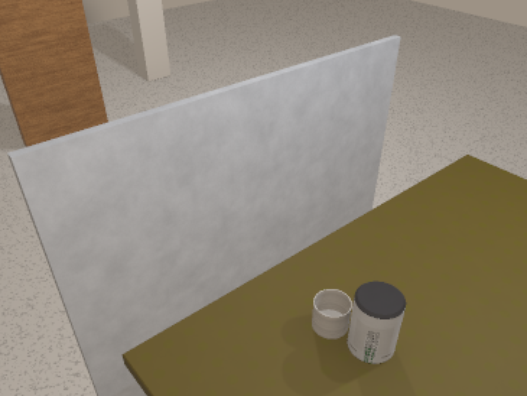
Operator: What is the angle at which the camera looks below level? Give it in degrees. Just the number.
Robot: 35
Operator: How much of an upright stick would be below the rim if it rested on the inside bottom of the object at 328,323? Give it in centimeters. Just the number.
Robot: 4.8
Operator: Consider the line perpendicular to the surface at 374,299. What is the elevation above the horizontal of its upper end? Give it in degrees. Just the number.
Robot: 90
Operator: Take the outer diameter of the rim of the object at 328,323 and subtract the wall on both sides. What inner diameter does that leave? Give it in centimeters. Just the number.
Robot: 5.8
